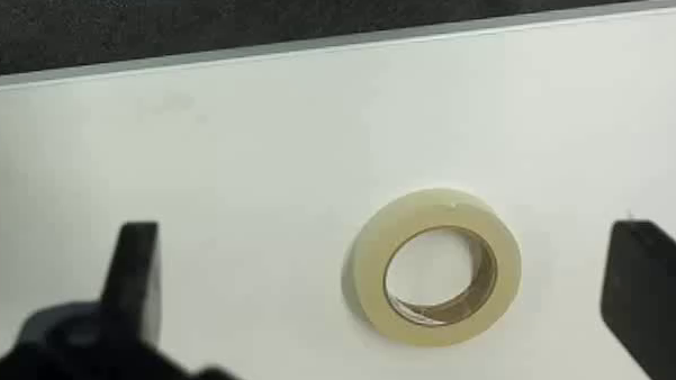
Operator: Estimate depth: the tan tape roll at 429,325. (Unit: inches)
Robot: About 23.5 in
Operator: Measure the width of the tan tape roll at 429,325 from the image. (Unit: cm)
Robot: About 11.7 cm
